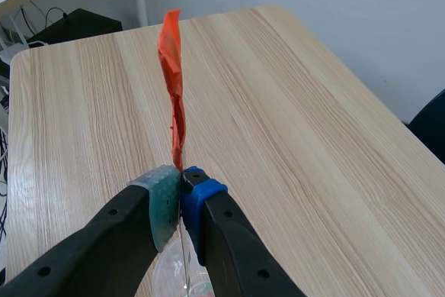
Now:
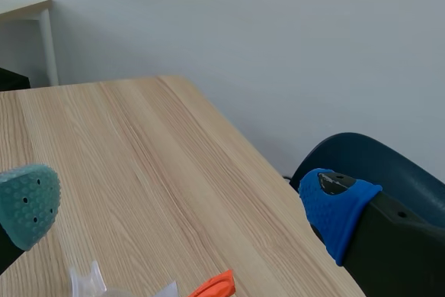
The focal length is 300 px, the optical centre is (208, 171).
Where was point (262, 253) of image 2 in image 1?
[373, 208]
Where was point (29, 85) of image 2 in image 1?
[122, 29]
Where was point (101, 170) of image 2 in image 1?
[198, 112]
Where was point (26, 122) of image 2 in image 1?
[124, 64]
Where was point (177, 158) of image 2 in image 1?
[276, 99]
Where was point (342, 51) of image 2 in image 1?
out of view
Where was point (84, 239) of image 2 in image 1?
hidden
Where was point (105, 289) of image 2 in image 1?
hidden
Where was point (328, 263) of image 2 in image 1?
out of view
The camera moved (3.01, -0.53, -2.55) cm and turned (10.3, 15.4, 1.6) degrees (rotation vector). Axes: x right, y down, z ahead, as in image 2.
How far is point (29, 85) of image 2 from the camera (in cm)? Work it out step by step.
In image 1: (122, 29)
Lens distortion: small
Without the rotation = (122, 29) rotated by (-10.3, -15.4, -1.6) degrees = (31, 82)
Parallax in y = 82 - 85 = -3 px, too small to triangulate
Depth: about 120.7 cm
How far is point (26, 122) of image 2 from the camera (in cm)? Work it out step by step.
In image 1: (124, 64)
Lens distortion: small
Without the rotation = (124, 64) rotated by (-10.3, -15.4, -1.6) degrees = (32, 117)
Parallax in x = 32 - 26 = 6 px, too small to triangulate
Depth: about 54.5 cm
